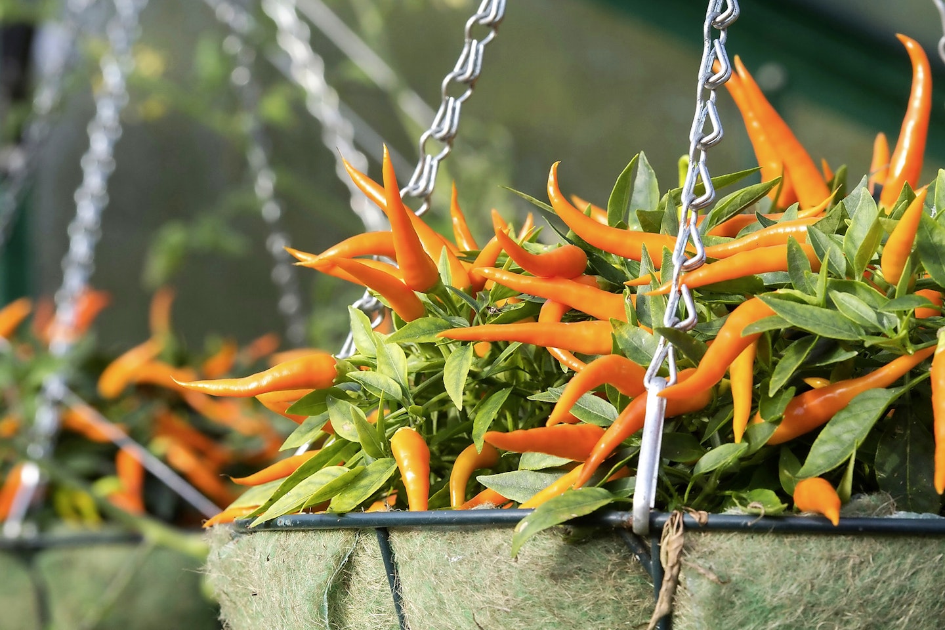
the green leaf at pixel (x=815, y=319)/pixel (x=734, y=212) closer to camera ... green leaf at pixel (x=815, y=319)
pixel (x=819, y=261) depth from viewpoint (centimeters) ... 51.1
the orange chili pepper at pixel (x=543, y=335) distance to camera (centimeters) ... 50.1
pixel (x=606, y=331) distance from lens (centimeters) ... 50.6
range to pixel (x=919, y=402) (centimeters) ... 49.0
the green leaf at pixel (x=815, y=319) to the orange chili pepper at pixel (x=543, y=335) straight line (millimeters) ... 99
